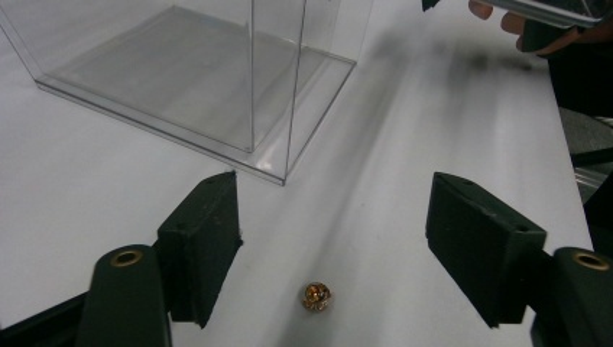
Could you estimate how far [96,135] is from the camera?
19.3cm

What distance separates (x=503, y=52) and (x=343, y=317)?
1.091ft

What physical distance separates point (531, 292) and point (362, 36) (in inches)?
9.80

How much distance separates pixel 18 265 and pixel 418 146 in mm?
233

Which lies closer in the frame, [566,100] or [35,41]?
[35,41]

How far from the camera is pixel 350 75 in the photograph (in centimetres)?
27.0

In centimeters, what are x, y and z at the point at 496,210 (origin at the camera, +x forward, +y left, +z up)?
(7.7, -4.7, -0.9)

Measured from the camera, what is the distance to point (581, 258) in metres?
0.066

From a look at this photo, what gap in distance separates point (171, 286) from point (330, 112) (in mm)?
189

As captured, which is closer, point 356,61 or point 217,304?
point 217,304

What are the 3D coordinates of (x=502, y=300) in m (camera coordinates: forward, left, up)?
(0.073, -0.046, -0.030)

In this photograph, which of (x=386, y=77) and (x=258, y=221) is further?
(x=386, y=77)

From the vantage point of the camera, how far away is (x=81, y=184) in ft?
0.558

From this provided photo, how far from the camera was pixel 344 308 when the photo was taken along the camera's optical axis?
145mm

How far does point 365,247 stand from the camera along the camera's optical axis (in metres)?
0.167

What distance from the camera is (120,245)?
15.1cm

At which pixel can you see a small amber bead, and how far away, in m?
(315, 297), 0.141 m

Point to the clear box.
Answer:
[217,78]

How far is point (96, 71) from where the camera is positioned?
229 millimetres
